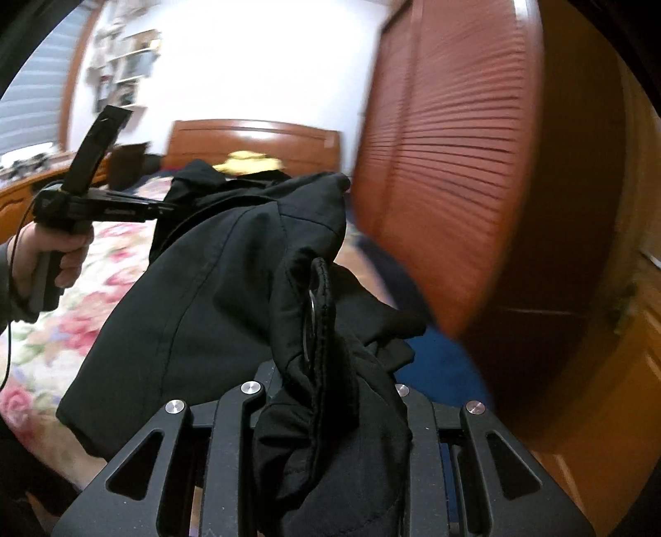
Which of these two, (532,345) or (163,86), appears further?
(163,86)

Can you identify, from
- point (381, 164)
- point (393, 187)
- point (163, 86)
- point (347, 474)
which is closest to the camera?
point (347, 474)

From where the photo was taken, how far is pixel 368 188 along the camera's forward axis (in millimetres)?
1343

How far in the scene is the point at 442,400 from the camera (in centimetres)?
23.7

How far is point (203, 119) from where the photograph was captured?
170.6cm

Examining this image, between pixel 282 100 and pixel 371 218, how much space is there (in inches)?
54.30

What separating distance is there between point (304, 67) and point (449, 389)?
2306mm

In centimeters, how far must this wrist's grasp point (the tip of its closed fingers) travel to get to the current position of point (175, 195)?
24.8

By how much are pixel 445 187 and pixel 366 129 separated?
3.834ft

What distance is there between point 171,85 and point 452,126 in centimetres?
233.6

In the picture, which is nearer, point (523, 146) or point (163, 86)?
point (523, 146)

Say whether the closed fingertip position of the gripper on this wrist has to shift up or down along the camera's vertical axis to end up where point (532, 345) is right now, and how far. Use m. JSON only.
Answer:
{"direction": "down", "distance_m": 0.158}

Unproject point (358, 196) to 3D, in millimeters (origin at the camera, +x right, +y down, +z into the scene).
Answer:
(227, -499, 1567)

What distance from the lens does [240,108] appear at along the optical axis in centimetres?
171.3

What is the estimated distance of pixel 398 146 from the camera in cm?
94.2

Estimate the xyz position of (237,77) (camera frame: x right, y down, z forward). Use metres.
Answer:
(-0.715, -1.650, 1.575)

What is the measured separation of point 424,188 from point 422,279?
0.923 feet

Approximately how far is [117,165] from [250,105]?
117.0 cm

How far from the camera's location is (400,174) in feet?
2.970

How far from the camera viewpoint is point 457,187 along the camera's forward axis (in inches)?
21.28

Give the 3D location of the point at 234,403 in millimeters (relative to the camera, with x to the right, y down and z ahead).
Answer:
(-30, 43, 73)

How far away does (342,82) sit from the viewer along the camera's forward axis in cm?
167.6

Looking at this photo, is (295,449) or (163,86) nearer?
(295,449)

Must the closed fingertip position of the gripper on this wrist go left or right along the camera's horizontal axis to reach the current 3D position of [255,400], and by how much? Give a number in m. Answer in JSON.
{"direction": "left", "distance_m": 0.024}

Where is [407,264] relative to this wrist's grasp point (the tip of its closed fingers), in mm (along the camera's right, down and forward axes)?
(271, -65, 654)

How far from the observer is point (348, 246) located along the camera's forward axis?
2.463 feet

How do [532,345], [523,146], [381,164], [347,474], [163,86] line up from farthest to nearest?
[163,86] → [381,164] → [532,345] → [523,146] → [347,474]
